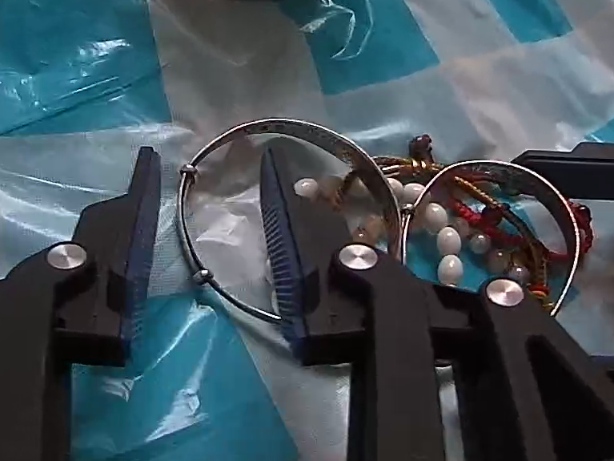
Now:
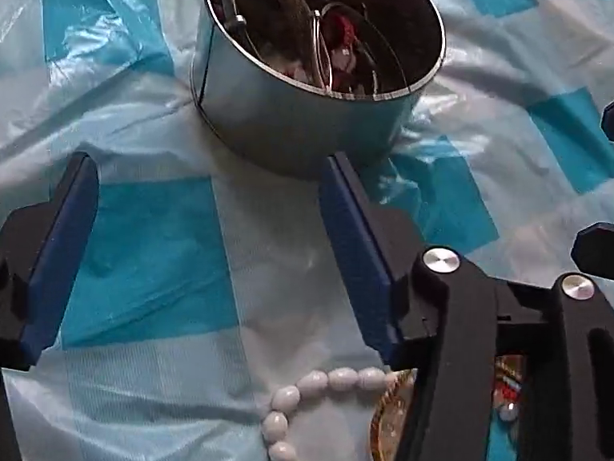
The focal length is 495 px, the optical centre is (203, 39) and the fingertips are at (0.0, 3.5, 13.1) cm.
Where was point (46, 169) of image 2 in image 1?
out of view
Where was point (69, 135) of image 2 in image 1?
out of view
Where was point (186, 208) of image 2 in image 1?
[119, 11]
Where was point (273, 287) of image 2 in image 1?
[205, 83]
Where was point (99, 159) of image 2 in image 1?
out of view
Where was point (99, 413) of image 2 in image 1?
[25, 202]
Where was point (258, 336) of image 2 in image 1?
[189, 128]
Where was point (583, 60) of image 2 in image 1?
out of view
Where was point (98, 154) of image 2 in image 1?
out of view
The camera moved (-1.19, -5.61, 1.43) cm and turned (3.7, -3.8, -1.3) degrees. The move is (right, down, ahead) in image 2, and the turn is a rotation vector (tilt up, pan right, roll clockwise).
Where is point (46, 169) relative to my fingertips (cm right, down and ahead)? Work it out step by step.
Match in image 1: out of view, so can't triangulate
Depth by eye ≈ 15.2 cm
Right of the camera ≈ -5.1 cm
Down from the camera ≈ 4.3 cm
From the fingertips = (right, down, depth) - fingertips = (-5.1, 4.3, 15.2) - (0.0, 3.5, 13.1) = (-5.1, 0.8, 2.1) cm
If I closed now, would that point be between the fingertips? no
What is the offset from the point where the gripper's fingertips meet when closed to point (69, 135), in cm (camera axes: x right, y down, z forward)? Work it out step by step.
Match in image 1: out of view, so can't triangulate
Depth by eye ≈ 16.3 cm
Right of the camera ≈ -4.6 cm
Down from the camera ≈ 3.3 cm
From the fingertips = (right, down, depth) - fingertips = (-4.6, 3.3, 16.3) - (0.0, 3.5, 13.1) = (-4.6, -0.2, 3.2) cm
If I closed now, would that point be between the fingertips? no
